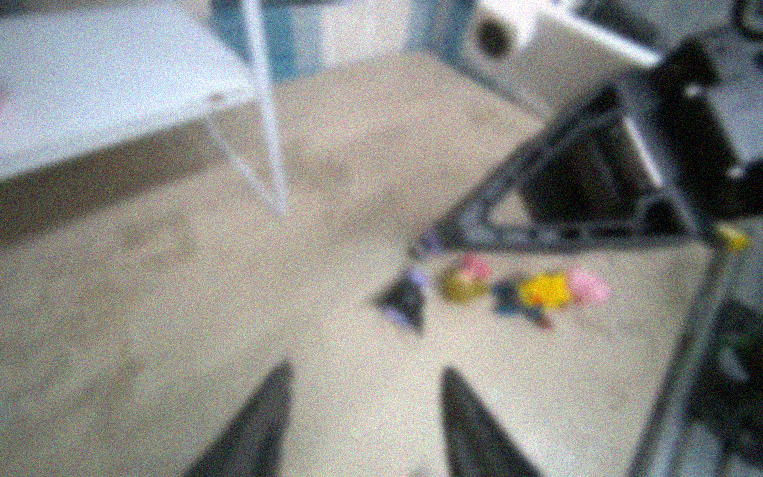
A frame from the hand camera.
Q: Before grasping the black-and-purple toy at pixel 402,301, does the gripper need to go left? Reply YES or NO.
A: NO
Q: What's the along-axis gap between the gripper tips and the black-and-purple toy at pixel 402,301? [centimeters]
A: 14.9
